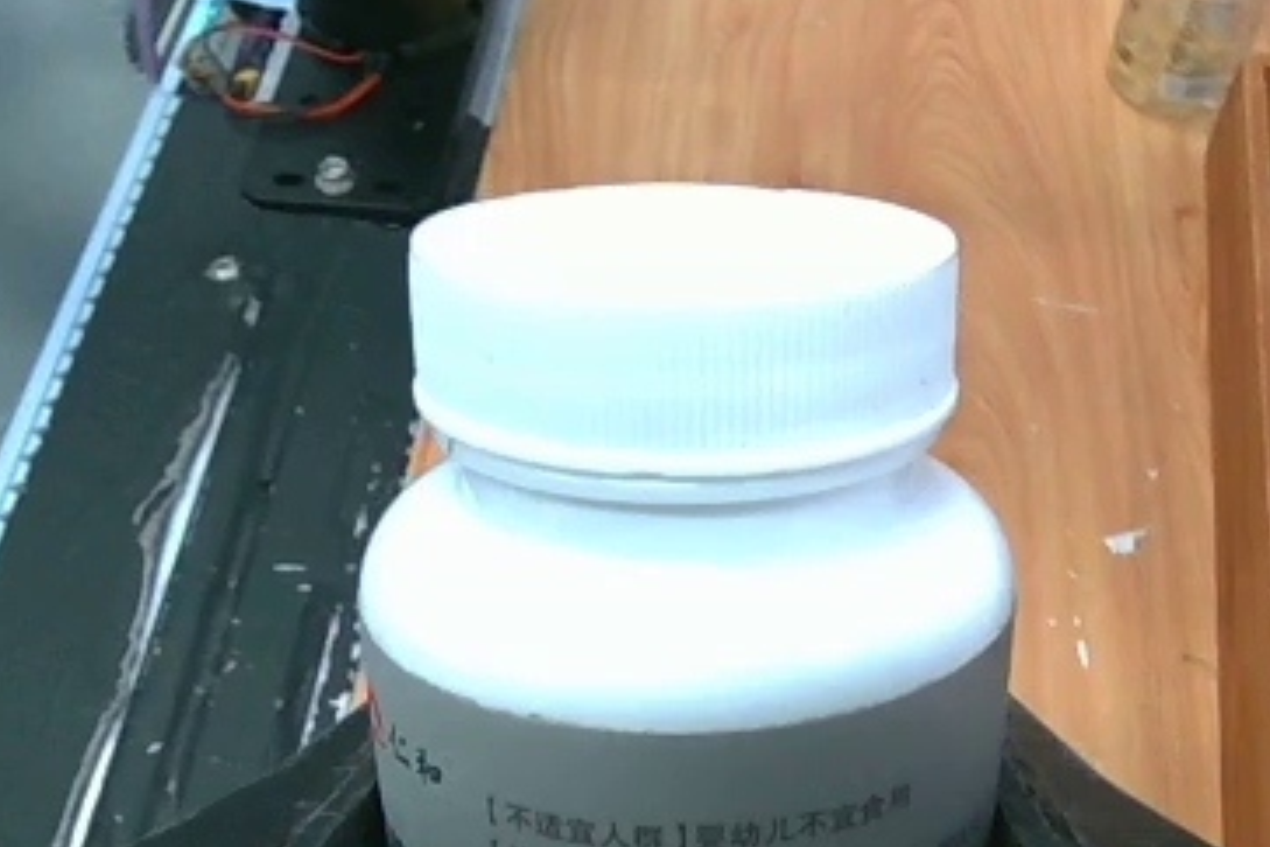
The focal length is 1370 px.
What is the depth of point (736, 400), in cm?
8.1
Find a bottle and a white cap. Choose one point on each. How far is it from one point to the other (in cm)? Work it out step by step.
Bottle: at (690, 610), depth ≈ 8.5 cm
White cap: at (683, 330), depth ≈ 8.0 cm
Gap in the image plane ≈ 1.7 cm
Depth gap = 8.5 − 8.0 = 0.5 cm
Distance = √(gap in the image plane² + depth gap²) = √(1.7² + 0.5²) = 1.8 cm
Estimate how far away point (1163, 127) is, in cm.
51.6
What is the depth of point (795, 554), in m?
0.09
